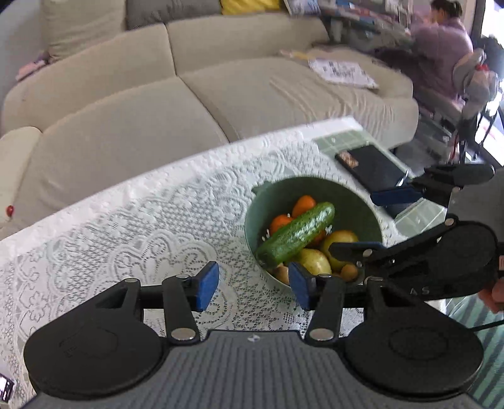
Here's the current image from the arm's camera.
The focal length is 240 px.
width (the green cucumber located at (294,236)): 36 mm.
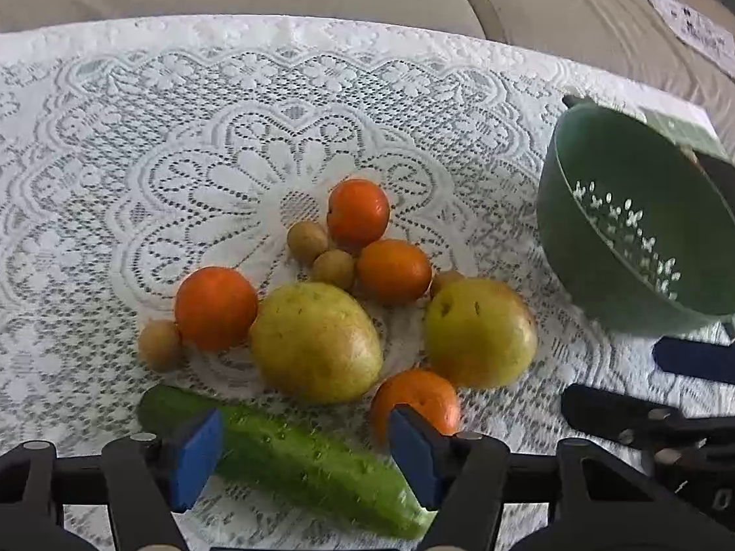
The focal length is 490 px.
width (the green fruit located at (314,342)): 62 mm.
